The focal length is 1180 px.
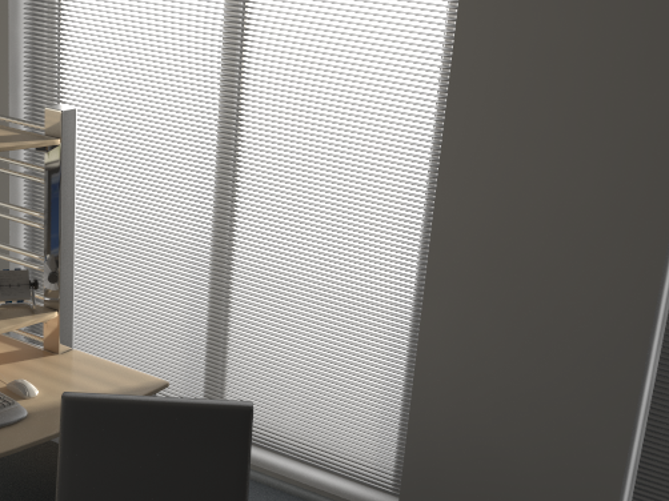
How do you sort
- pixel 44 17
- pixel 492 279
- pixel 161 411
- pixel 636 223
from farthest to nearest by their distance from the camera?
1. pixel 44 17
2. pixel 492 279
3. pixel 636 223
4. pixel 161 411

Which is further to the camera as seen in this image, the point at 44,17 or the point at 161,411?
the point at 44,17

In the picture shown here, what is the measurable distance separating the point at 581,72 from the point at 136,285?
2.14 metres

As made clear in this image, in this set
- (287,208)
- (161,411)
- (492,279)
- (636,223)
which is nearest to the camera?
(161,411)

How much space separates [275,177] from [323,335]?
0.63 m

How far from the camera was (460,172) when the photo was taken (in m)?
4.02

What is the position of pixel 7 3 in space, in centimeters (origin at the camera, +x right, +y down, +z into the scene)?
(-135, -102, 487)

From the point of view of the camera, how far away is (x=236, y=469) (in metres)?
2.97

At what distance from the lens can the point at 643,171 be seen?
3705 millimetres

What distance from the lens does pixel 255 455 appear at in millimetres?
4838

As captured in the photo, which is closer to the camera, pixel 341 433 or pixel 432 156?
pixel 432 156

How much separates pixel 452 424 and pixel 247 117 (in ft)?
4.68

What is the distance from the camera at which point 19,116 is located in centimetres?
506

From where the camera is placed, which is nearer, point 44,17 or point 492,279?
point 492,279

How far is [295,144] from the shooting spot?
4541 millimetres

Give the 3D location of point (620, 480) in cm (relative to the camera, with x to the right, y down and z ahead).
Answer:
(96, 77, 397)

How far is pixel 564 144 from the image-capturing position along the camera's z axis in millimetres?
3812

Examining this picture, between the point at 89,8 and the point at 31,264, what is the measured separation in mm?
1276

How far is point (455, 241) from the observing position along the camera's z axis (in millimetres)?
4081

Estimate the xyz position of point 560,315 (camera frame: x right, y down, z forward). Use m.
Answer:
(0.75, 0.22, 3.95)

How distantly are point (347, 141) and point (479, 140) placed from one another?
0.55 metres

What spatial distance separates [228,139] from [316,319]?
768 mm

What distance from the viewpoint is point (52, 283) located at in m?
3.90
